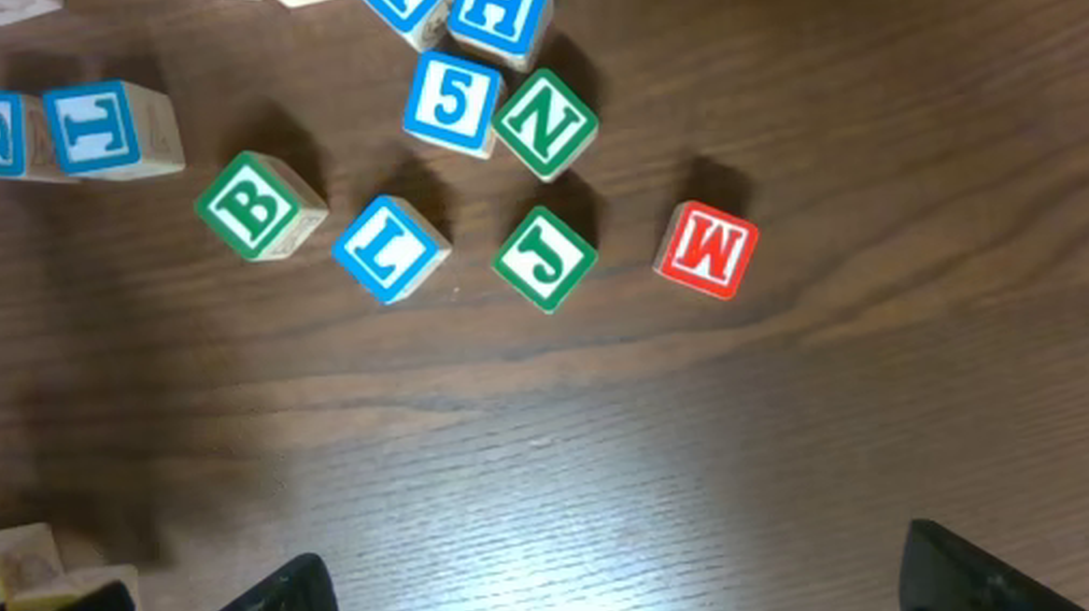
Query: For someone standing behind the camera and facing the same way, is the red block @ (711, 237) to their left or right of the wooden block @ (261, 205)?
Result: Right
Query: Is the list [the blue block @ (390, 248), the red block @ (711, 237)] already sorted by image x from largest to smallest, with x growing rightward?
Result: No
